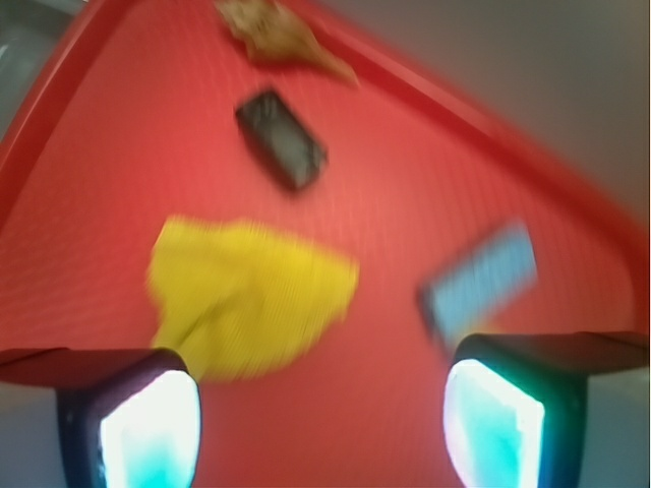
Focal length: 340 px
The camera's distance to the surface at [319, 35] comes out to 0.193 m.
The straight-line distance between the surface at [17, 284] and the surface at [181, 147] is 0.124 m.
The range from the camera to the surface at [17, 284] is 0.182 m.
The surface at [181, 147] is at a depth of 0.192 m.
